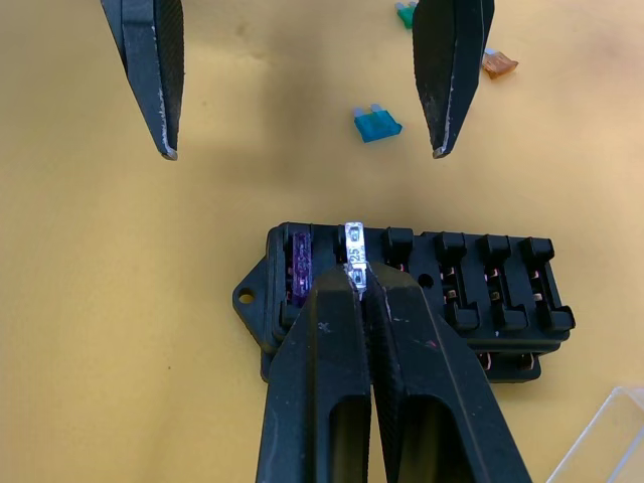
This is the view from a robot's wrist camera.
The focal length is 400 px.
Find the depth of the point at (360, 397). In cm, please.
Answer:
about 5.7cm
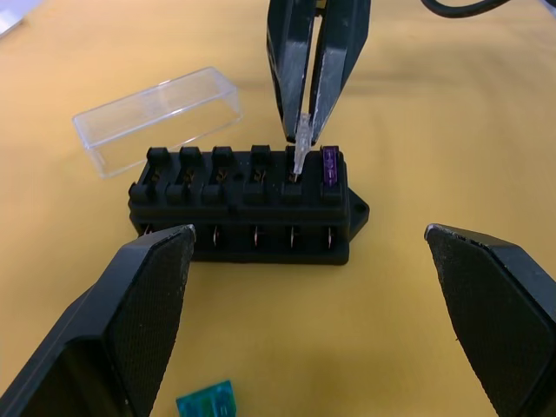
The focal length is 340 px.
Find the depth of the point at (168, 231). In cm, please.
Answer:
about 9.4cm
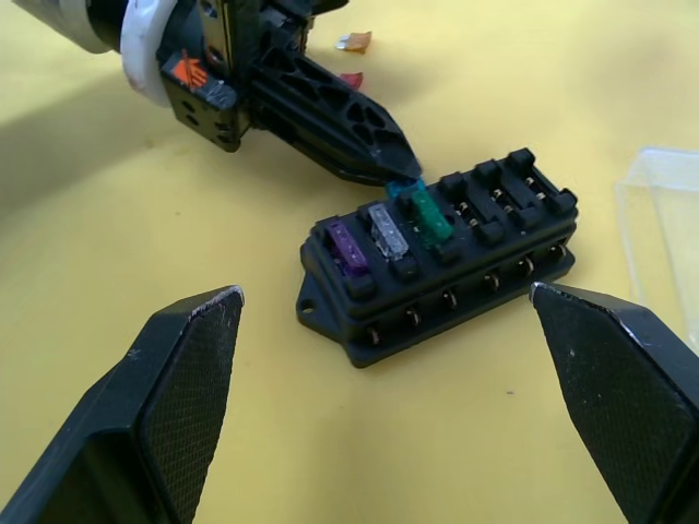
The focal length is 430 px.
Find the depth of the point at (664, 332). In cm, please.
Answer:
about 6.9cm
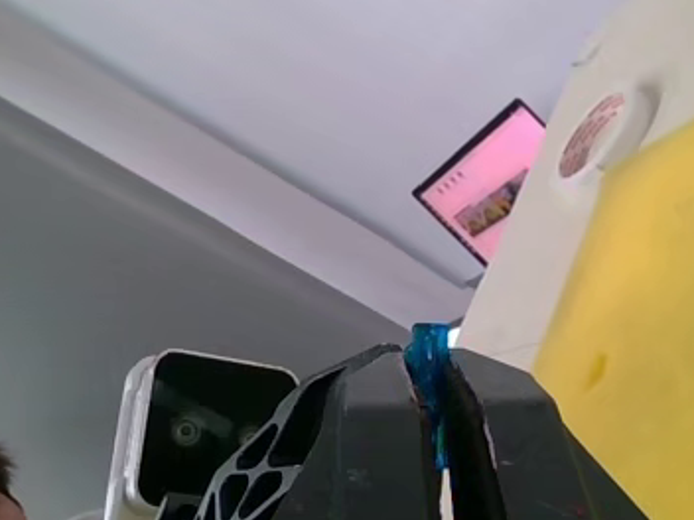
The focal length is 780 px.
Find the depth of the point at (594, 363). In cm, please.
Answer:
about 44.0cm
